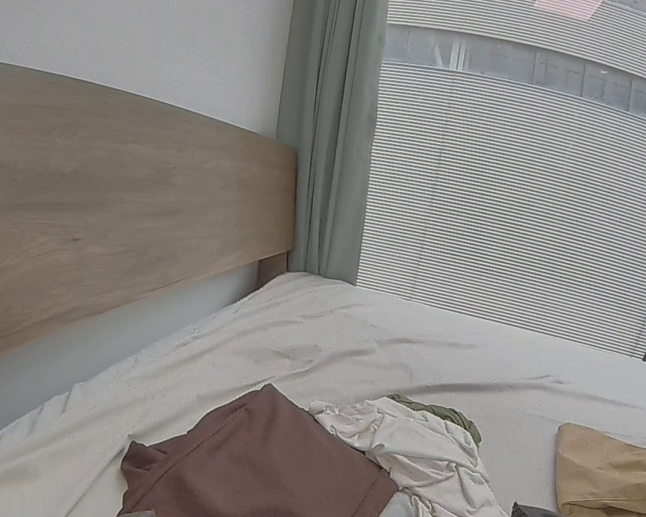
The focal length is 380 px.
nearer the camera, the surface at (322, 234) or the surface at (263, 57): surface at (263, 57)
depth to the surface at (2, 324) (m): 0.422
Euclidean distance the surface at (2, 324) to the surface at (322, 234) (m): 1.129
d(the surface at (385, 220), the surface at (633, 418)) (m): 1.075
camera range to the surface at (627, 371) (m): 1.006
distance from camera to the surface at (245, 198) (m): 1.100
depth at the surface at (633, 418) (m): 0.683
